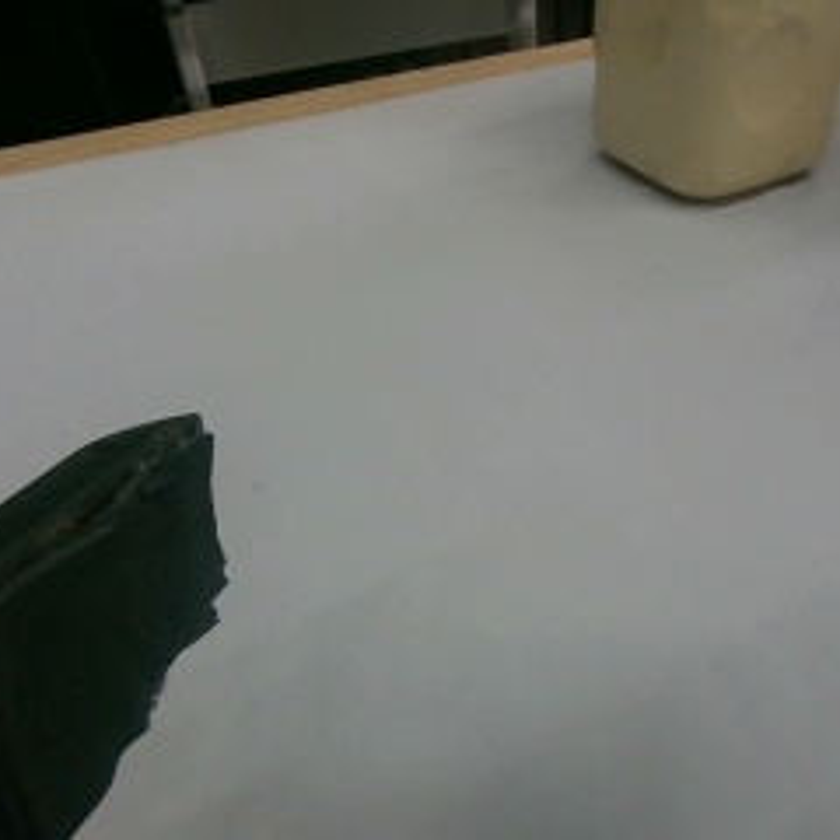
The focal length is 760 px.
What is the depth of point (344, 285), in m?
0.266
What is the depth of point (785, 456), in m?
0.202
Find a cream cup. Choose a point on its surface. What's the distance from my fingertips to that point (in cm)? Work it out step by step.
Where the fingertips would meet: at (582, 471), depth ≈ 11.4 cm
Cream cup: at (722, 85), depth ≈ 27.2 cm
Ahead = object depth - fingertip depth = 27.2 - 11.4 = 15.8 cm
Right of the fingertips ≈ 6.4 cm
Down from the fingertips ≈ -12.8 cm
Straight-line distance = √(ahead² + right² + down²) = √(15.8² + 6.4² + (-12.8)²) = 21.3 cm
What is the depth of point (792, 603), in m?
0.168
